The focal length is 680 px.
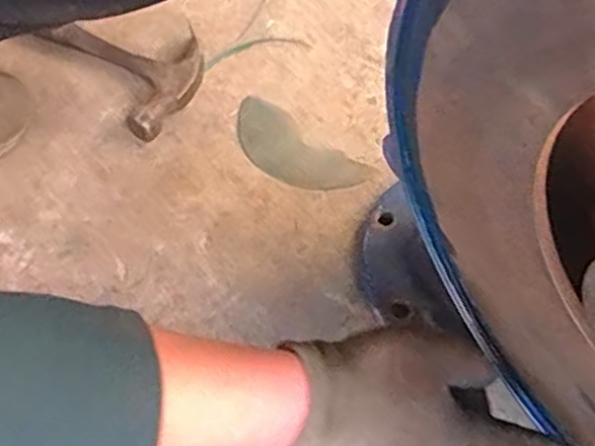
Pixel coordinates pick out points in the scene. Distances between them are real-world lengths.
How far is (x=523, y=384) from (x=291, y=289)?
20.3cm

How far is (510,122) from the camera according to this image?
322mm

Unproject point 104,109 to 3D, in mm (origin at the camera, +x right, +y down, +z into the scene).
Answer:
(-191, -112, 670)

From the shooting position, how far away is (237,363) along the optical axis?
37.1cm

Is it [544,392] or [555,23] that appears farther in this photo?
[544,392]

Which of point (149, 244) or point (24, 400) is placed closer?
point (24, 400)

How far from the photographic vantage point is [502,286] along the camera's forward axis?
16.56 inches

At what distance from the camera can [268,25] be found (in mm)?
708

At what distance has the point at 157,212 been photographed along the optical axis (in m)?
0.613

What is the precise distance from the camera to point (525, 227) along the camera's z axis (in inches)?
14.18

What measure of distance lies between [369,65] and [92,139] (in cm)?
28.4

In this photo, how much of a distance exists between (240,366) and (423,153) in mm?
167

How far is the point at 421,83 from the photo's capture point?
0.370 meters

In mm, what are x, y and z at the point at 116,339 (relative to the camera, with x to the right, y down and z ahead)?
(-94, 60, 352)

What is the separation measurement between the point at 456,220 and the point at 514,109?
0.120 metres

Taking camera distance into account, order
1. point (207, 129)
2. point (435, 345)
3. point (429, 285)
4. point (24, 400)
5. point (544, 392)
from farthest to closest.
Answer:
point (207, 129) → point (429, 285) → point (544, 392) → point (435, 345) → point (24, 400)

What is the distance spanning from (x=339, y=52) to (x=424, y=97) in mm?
339

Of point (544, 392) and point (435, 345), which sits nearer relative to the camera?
point (435, 345)

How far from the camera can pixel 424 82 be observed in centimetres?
36.6

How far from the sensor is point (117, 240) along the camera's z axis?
0.601 meters

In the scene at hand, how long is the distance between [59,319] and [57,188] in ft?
1.013

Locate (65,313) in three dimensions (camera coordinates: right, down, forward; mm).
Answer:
(-122, 48, 354)

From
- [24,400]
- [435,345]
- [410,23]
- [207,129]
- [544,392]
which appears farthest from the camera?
[207,129]
